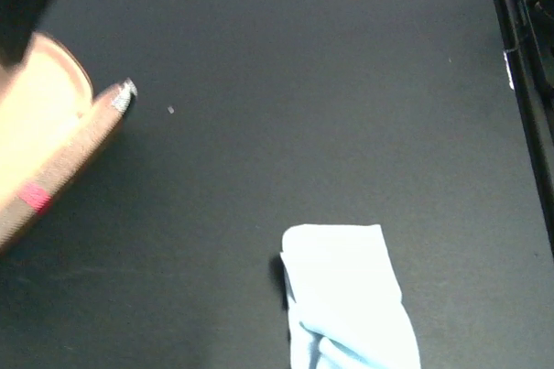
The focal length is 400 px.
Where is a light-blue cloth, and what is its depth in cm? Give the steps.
Pixel: (353, 339)
Edges: (288, 316), (403, 308)
Apparent size = √((403 − 288)² + (316 − 308)²) = 115 px
Physical size ≈ 6.4 cm
Depth = focal length × physical size ÷ apparent size = 400 × 6.4 ÷ 115 = 22.3 cm
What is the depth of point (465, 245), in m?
0.256
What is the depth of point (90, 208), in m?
0.245
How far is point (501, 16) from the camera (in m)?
0.379
